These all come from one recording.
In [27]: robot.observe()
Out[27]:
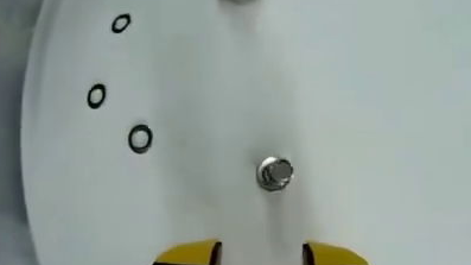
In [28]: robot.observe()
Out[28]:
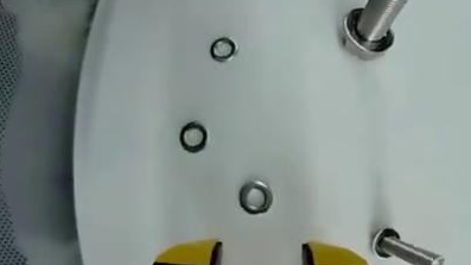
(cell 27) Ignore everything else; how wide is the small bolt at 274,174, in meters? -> About 0.021 m
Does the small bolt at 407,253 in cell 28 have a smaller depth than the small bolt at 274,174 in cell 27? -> Yes
